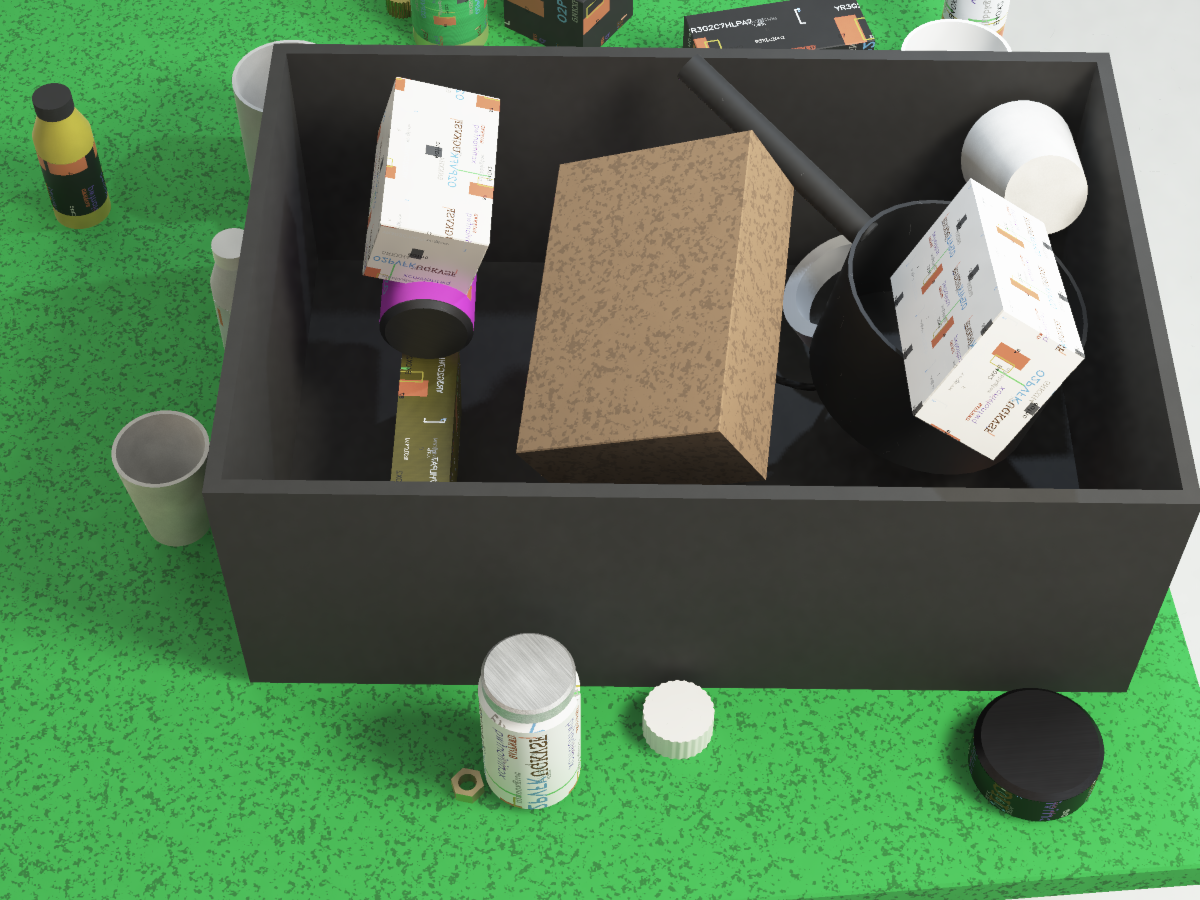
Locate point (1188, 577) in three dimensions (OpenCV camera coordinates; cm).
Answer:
(65.7, 14.2, 228.5)

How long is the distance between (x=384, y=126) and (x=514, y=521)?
345mm

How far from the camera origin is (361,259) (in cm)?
163.7

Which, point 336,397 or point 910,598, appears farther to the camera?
point 336,397

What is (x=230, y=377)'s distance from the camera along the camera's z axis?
4.208ft

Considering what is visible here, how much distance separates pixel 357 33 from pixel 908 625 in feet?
2.59

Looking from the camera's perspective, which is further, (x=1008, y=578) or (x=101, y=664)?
(x=101, y=664)

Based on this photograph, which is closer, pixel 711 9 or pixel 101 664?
pixel 101 664

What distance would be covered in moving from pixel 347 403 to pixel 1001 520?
53.7 centimetres

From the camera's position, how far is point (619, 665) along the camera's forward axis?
1380 mm

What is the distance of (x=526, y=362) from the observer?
1.57m

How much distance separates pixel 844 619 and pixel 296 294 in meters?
0.49

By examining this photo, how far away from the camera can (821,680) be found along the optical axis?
1.39 m

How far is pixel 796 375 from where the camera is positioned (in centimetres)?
156.7

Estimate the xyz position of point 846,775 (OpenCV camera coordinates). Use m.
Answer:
(0.164, 0.216, 1.362)

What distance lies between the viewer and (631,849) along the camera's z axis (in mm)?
1328

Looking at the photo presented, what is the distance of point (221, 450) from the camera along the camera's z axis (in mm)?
1248
